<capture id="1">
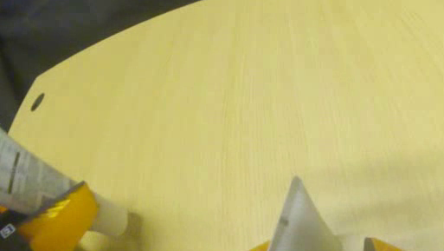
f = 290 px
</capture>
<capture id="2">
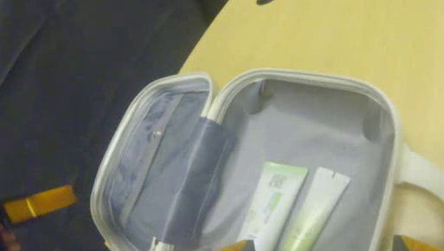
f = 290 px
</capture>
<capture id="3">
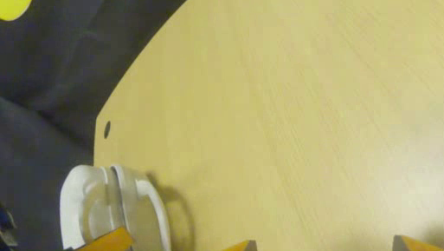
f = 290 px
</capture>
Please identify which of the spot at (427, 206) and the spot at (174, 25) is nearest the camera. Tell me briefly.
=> the spot at (427, 206)
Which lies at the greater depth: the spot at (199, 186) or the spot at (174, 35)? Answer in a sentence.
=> That would be the spot at (174, 35).
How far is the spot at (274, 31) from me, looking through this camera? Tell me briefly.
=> Depth: 35.5 cm.
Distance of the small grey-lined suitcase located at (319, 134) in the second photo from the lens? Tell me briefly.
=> Maybe 26.7 cm.
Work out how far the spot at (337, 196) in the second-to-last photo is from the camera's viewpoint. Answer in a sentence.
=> The camera is 22.3 cm from the spot at (337, 196) in the second-to-last photo.
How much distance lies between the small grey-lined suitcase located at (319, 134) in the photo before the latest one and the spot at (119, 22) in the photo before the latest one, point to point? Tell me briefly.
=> Estimated: 79.7 cm.
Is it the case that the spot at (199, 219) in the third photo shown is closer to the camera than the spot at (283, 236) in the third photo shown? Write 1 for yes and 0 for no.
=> 0
